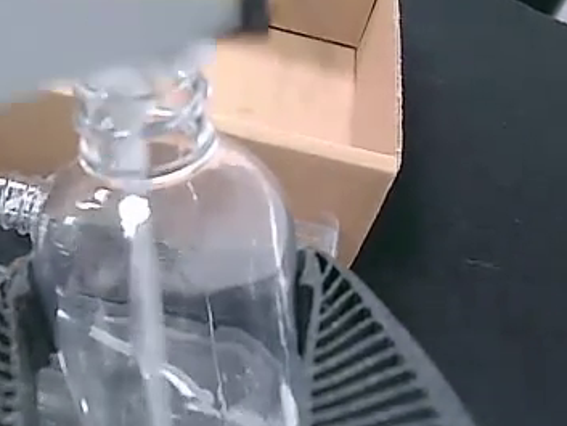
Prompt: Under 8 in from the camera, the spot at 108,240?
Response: Yes

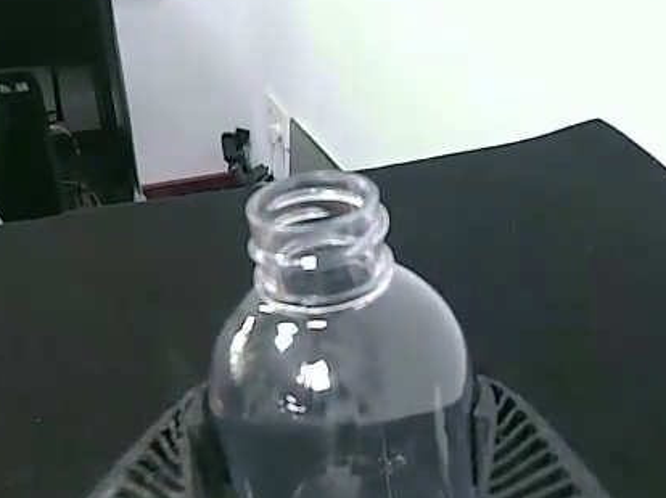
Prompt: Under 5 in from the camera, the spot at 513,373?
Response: No

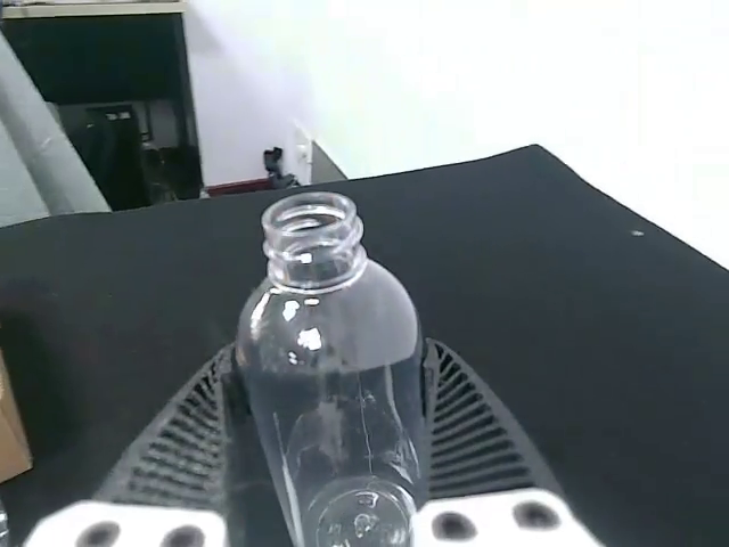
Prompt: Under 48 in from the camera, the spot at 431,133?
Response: Yes

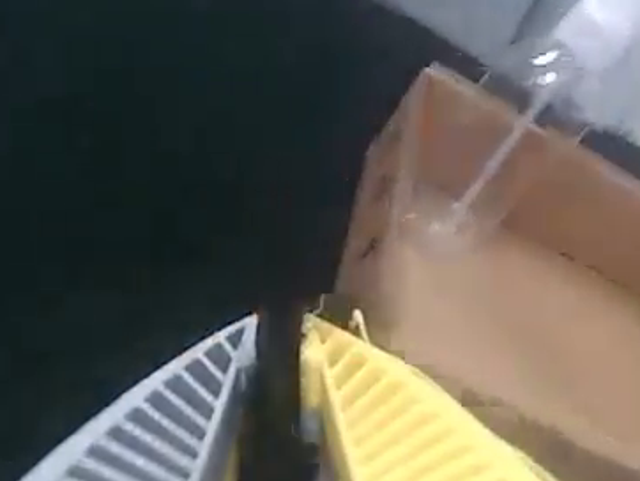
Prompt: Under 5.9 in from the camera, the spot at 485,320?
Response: No

